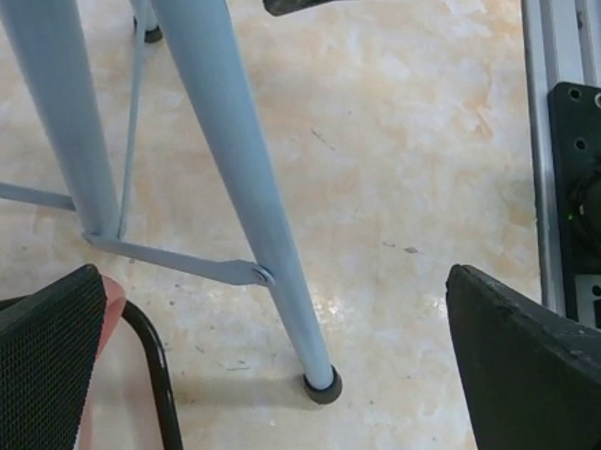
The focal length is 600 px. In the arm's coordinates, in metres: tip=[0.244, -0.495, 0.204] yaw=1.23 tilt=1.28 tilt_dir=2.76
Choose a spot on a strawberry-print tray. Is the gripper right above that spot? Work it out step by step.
Strawberry-print tray: at (129, 430)
Going straight down, the gripper lands at: (229, 377)
Offset right in the image ≈ -0.049 m
Offset up in the image ≈ -0.027 m
Image right, in the arm's axes = (cos(yaw), sin(yaw)) = (cos(1.23), sin(1.23)) = (0.334, 0.942)
Image up, in the arm's axes = (-sin(yaw), cos(yaw)) = (-0.942, 0.334)
Move = offset right · image right + offset up · image up = -0.049 · (0.334, 0.942) + (-0.027) · (-0.942, 0.334) = (0.009, -0.055) m
Goal = tip + move = (0.244, -0.495) + (0.009, -0.055) = (0.253, -0.550) m
Distance to move = √(0.009² + (-0.055)²) = 0.056 m
Lined up (within 0.02 m)? 0.056 ≥ 0.02, so no
